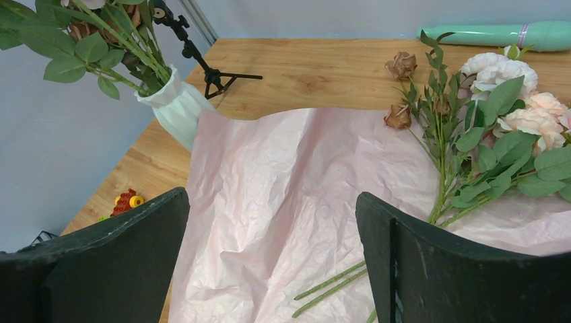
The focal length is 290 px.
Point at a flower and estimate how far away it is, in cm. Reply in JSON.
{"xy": [401, 66], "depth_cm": 51.3}
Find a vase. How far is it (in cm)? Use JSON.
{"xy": [179, 102], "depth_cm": 40.1}
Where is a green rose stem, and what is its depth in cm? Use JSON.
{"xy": [312, 303], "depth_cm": 39.1}
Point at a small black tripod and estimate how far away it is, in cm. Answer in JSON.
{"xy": [163, 17], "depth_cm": 54.8}
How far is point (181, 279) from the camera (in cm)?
42.0
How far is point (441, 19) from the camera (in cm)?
53.8
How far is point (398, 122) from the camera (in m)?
0.468
